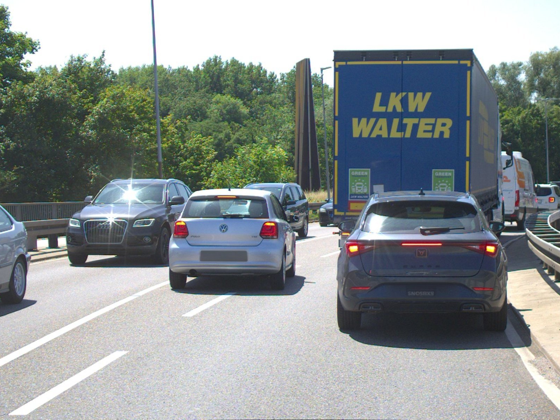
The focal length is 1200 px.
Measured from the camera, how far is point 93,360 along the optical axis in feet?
34.0

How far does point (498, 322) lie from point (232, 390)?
12.7 feet

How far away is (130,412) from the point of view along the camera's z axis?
318 inches

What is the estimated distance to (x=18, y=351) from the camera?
10.8 metres

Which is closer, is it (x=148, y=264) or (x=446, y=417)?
(x=446, y=417)

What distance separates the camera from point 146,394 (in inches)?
342

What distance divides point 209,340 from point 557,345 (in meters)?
3.31

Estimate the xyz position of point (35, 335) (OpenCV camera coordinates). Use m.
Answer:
(-2.42, 1.23, 11.92)

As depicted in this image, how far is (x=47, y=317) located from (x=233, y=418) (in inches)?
248

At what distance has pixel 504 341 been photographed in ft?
37.9

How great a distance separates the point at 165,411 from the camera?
26.5 feet

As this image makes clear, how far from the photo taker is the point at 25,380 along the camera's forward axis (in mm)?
9223

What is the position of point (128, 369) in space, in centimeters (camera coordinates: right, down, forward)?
(-124, 129, 981)

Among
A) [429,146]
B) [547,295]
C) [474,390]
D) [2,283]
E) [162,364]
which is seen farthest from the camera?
[429,146]

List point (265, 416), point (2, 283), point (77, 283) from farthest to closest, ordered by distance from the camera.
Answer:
point (77, 283), point (2, 283), point (265, 416)

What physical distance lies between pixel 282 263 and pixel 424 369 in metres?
6.81

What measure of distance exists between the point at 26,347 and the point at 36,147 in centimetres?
3182

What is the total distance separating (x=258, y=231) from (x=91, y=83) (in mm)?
31383

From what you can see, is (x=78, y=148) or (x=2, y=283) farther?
(x=78, y=148)

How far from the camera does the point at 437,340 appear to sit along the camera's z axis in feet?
38.6

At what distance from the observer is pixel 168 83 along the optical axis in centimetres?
4435

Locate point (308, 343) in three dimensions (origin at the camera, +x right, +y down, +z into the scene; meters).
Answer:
(0.27, 1.25, 11.37)

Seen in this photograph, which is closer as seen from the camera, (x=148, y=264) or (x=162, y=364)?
(x=162, y=364)
